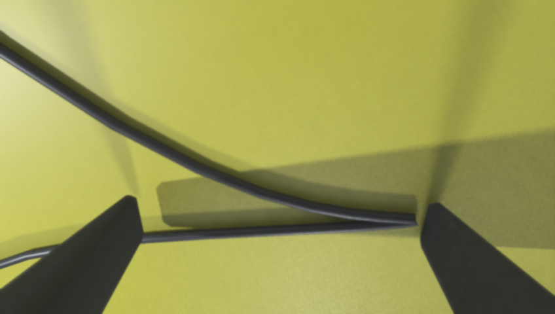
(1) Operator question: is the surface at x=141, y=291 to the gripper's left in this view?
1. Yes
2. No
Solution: 1
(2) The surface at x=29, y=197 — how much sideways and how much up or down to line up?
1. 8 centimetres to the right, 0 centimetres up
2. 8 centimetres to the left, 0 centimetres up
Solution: 2
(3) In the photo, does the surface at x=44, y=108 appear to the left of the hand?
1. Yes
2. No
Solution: 1
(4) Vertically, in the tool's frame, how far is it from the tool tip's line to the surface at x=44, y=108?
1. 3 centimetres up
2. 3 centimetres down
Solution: 1
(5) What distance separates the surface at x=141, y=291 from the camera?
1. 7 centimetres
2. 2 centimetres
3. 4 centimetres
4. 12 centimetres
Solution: 4
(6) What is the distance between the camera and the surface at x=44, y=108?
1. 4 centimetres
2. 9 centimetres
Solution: 2
